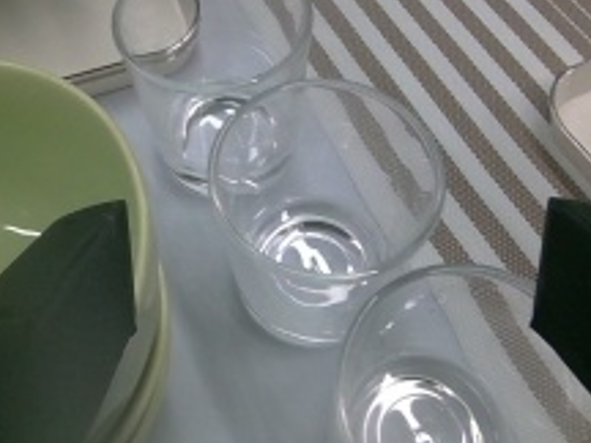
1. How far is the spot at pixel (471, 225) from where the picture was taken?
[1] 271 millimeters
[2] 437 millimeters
[1] 271 millimeters
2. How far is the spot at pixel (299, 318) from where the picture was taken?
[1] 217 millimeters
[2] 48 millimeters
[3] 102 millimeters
[1] 217 millimeters
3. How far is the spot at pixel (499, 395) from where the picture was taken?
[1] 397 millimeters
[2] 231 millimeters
[2] 231 millimeters
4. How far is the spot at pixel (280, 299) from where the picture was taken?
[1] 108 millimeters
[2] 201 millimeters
[2] 201 millimeters
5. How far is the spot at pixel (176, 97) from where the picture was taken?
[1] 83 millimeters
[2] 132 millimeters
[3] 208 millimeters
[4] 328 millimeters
[3] 208 millimeters
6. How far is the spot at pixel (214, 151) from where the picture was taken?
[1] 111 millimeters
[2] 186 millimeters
[2] 186 millimeters
